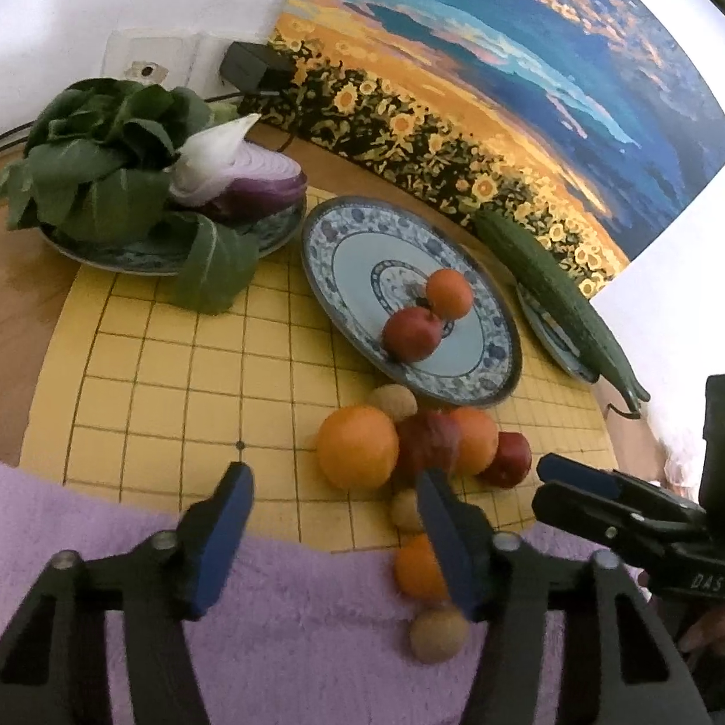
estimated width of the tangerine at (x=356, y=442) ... 3 cm
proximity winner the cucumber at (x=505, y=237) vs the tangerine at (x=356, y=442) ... the tangerine
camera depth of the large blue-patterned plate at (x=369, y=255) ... 23 cm
